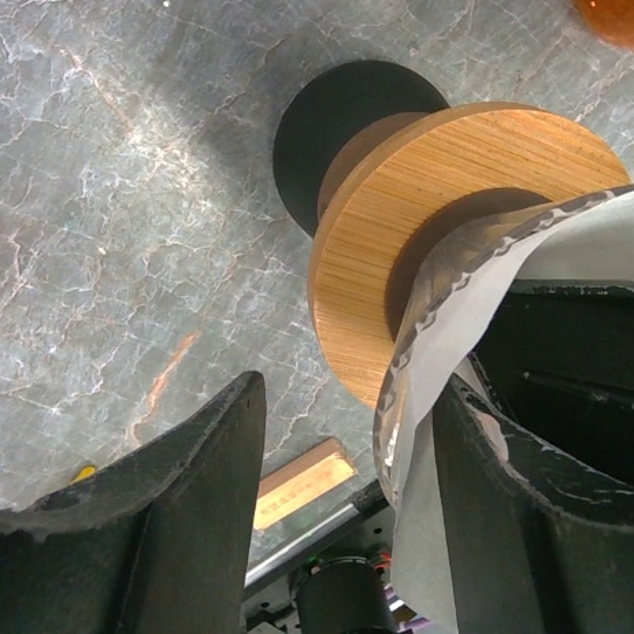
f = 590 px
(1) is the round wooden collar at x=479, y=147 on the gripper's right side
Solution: yep
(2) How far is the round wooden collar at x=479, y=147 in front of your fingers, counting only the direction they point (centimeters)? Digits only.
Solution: 5
